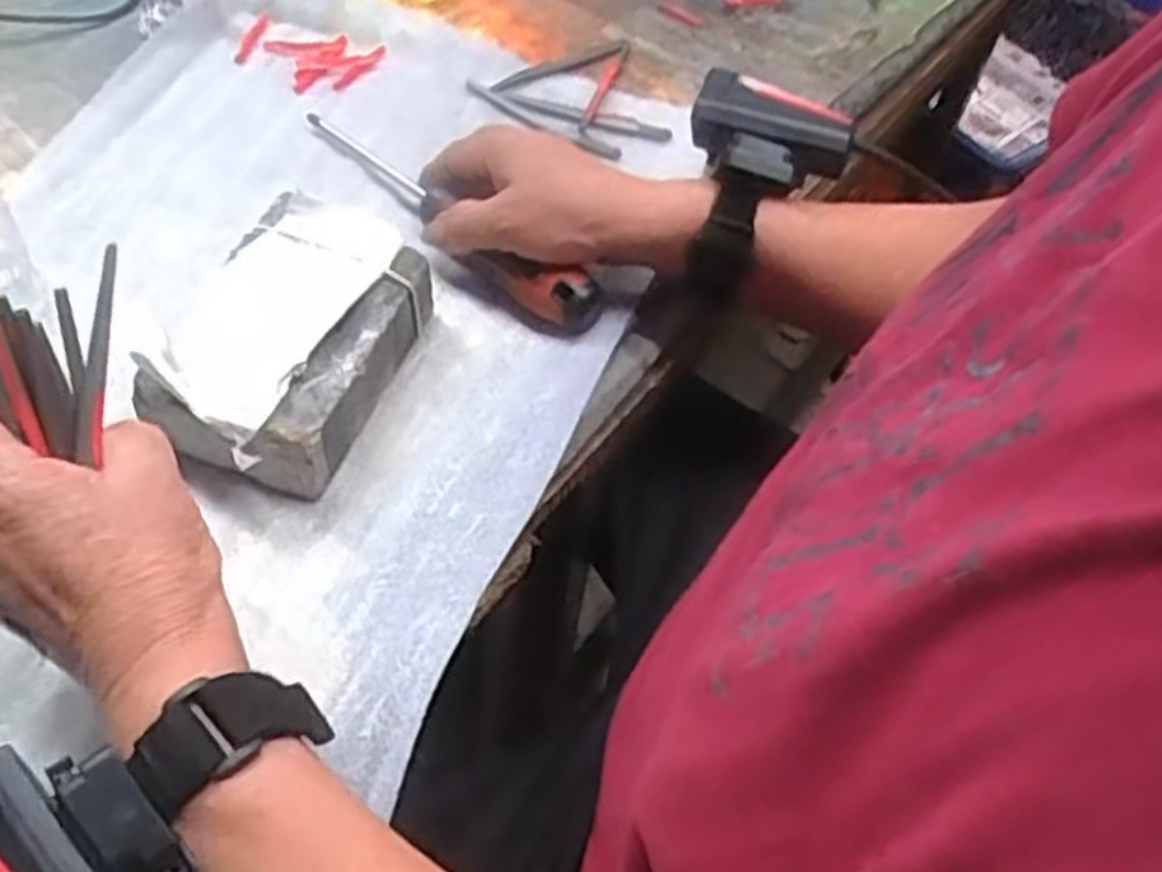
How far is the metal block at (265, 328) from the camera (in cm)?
45.1
